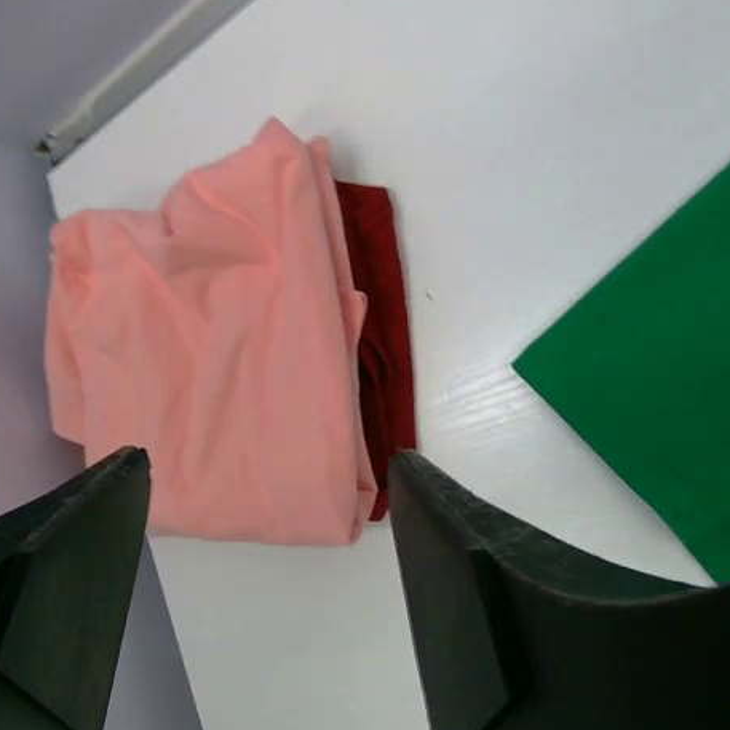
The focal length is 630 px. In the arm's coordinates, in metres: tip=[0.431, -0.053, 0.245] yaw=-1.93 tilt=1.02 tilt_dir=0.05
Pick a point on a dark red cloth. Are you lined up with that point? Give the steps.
Dark red cloth: pixel (384, 352)
Where the gripper would land, going straight down: (510, 415)
Offset right in the image ≈ -0.069 m
Offset up in the image ≈ 0.036 m
Image right, in the arm's axes = (cos(yaw), sin(yaw)) = (cos(-1.93), sin(-1.93)) = (-0.352, -0.936)
Image up, in the arm's axes = (-sin(yaw), cos(yaw)) = (0.936, -0.352)
Move = offset right × image right + offset up × image up = -0.069 × (-0.352, -0.936) + 0.036 × (0.936, -0.352) = (0.058, 0.052) m
Target = tip + move = (0.431, -0.053) + (0.058, 0.052) = (0.489, -0.001) m
Length of the move = √(0.058² + 0.052²) = 0.078 m
Lined up (within 0.02 m)? 0.078 ≥ 0.02, so no
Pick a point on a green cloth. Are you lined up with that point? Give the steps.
Green cloth: pixel (671, 368)
Where the gripper would land, going straight down: (510, 415)
Offset right in the image ≈ 0.078 m
Offset up in the image ≈ 0.024 m
Image right, in the arm's axes = (cos(yaw), sin(yaw)) = (cos(-1.93), sin(-1.93)) = (-0.352, -0.936)
Image up, in the arm's axes = (-sin(yaw), cos(yaw)) = (0.936, -0.352)
Move = offset right × image right + offset up × image up = 0.078 × (-0.352, -0.936) + 0.024 × (0.936, -0.352) = (-0.005, -0.081) m
Target = tip + move = (0.431, -0.053) + (-0.005, -0.081) = (0.426, -0.134) m
Length of the move = √((-0.005)² + (-0.081)²) = 0.081 m
Lined up (within 0.02 m)? 0.081 ≥ 0.02, so no
